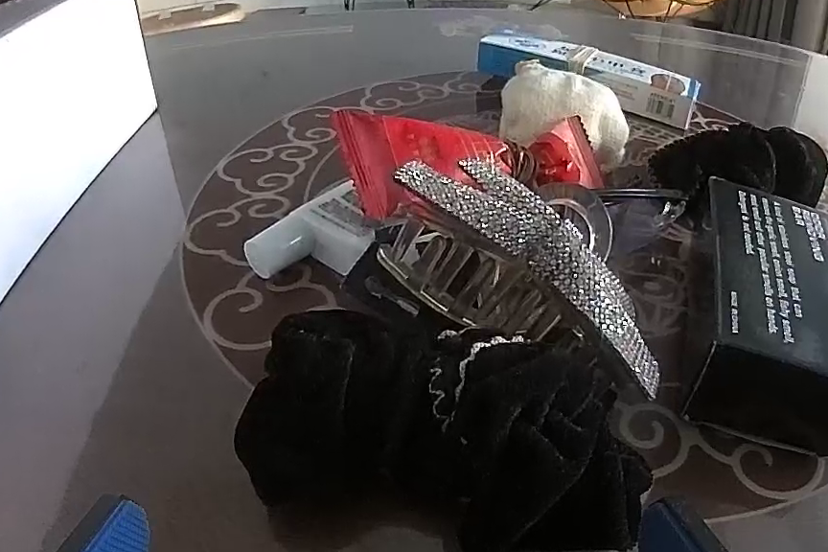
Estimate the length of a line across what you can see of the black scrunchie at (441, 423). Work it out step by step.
Real size ≈ 9.4 cm
Edge pixels: (241, 414), (641, 463)
Apparent size = √((641 − 241)² + (463 − 414)²) = 403 px
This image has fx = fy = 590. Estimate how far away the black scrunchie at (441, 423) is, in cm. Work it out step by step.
Distance = focal length × real size ÷ apparent size = 590 × 9.4 ÷ 403 = 13.8 cm
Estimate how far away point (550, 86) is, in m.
0.251
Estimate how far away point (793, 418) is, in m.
0.141
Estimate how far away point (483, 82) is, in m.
0.359
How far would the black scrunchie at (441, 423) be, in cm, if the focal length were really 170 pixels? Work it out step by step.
Distance = focal length × real size ÷ apparent size = 170 × 9.4 ÷ 403 = 4.0 cm
